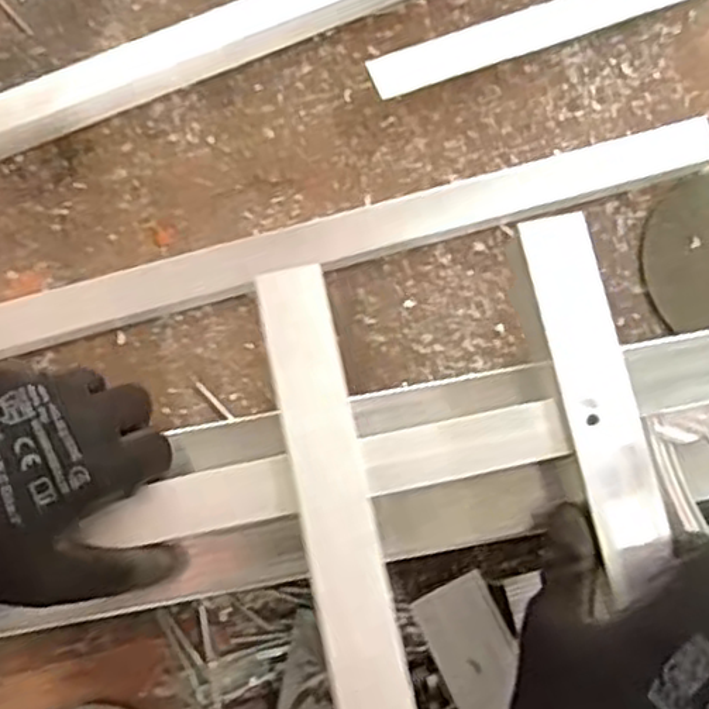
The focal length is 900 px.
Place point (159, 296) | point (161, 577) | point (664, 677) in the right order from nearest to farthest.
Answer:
1. point (664, 677)
2. point (161, 577)
3. point (159, 296)

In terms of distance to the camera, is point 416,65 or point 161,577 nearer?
point 161,577

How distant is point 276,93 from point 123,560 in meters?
0.311

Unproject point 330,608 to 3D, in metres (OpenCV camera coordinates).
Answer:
(-0.010, 0.105, 0.378)

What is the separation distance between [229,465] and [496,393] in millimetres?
130

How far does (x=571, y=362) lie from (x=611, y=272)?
0.118 metres

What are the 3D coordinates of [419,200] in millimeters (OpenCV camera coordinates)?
(37, -89, 516)

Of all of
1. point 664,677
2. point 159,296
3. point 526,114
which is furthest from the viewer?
point 526,114

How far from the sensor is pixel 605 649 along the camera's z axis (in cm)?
34.8

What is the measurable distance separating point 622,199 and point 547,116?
70 mm

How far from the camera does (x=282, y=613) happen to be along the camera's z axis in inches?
19.57

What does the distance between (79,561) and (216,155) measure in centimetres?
27.5

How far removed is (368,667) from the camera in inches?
14.72

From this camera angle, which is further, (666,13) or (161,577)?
(666,13)

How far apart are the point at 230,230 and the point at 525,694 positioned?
12.09 inches

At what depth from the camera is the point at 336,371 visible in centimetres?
39.9

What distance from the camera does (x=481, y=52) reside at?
550mm

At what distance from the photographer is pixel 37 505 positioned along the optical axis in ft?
1.149

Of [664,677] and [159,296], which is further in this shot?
[159,296]

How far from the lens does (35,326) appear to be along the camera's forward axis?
0.497 m

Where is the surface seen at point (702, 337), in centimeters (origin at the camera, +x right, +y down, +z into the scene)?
(17.0, -0.9, 44.4)

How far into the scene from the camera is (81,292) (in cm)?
50.0

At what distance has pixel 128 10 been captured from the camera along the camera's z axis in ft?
1.896
